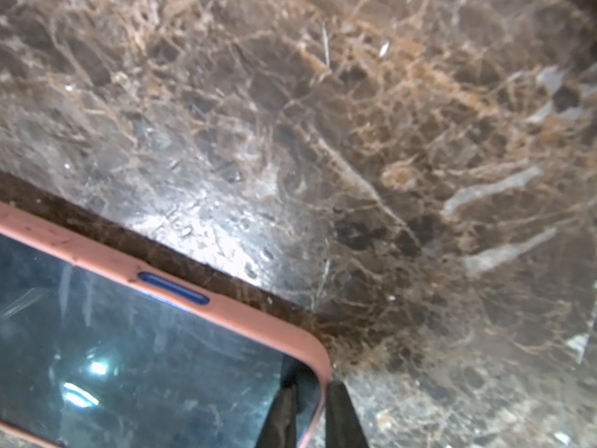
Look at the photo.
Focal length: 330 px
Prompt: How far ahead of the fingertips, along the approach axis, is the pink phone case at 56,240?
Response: 1.7 cm.

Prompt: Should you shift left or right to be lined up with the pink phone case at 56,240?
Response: Going by the photo, left.

